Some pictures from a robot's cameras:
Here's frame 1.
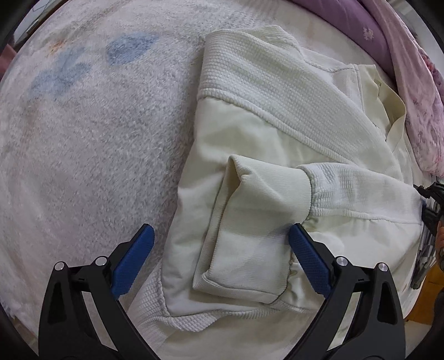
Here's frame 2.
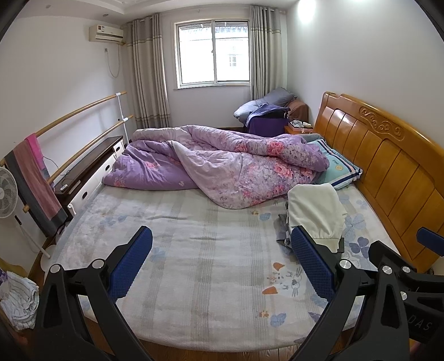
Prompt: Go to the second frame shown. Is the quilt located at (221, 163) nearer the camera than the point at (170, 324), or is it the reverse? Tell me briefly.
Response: The point at (170, 324), I think.

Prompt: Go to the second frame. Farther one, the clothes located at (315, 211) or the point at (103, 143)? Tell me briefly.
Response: The point at (103, 143).

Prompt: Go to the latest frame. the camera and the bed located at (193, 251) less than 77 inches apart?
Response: yes

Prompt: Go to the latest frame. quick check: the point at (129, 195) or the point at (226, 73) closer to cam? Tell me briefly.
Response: Looks like the point at (129, 195).

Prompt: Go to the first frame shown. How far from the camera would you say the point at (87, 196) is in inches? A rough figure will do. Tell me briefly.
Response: Maybe 5 inches.

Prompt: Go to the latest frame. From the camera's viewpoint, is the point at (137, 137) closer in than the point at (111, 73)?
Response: yes

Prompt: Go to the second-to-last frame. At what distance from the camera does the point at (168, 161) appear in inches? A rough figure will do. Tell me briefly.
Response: Maybe 5 inches.

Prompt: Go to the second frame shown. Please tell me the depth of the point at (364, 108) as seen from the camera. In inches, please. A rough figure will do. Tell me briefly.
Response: Maybe 38 inches.

